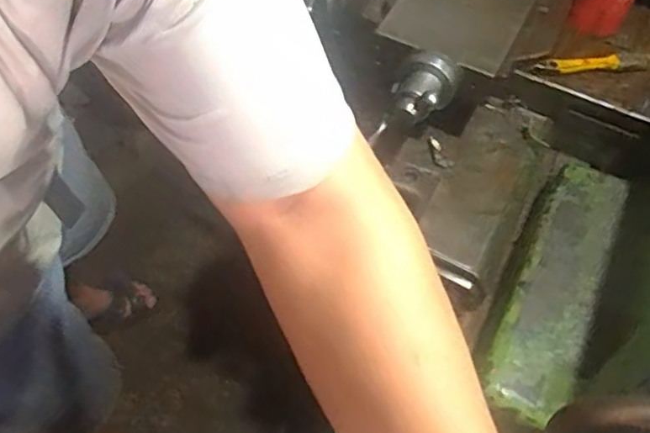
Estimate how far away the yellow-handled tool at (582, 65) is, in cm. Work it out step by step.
Edges: (533, 67), (621, 60)
True size across the line of sight ≈ 10.3 cm
Size in the image = sqrt((621 - 533)^2 + (67 - 60)^2) = 88 px
Focal length ≈ 620 px
Depth = focal length * true size / size in the image = 620 * 10.3 / 88 = 72.6 cm
